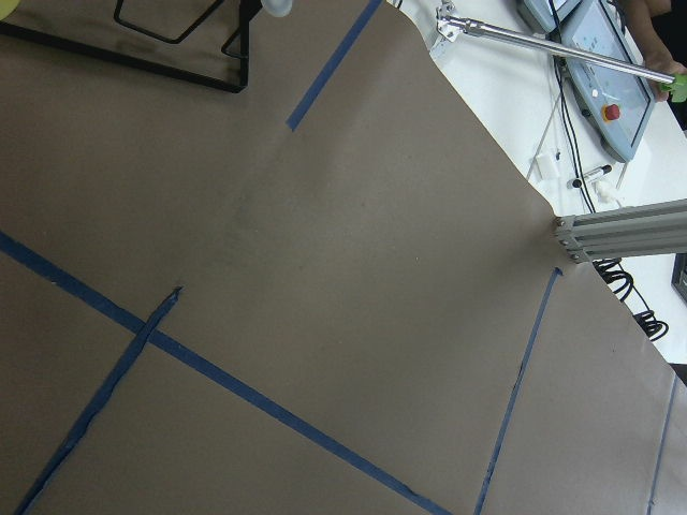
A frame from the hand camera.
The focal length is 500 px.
Q: Along the viewing direction, how far away is the spot at (540, 16), in inches?
A: Close to 32.8 inches.
Q: Am I right that the spot at (130, 73) is closer to the camera than the spot at (599, 226), or not?
A: Yes.
Q: Estimate depth: the spot at (571, 430). [inches]
A: Somewhere near 25.9 inches.
Q: How much distance lies between the spot at (623, 85) and the spot at (599, 226), point to point, in inches?
A: I'd say 22.0 inches.
Q: What's the depth of the spot at (105, 346) in this frame, in inches?
A: About 13.3 inches.
Q: Roughly how far is the spot at (198, 405) from the spot at (571, 430) in the actual scene, in inches?
A: Around 20.2 inches, point to point.
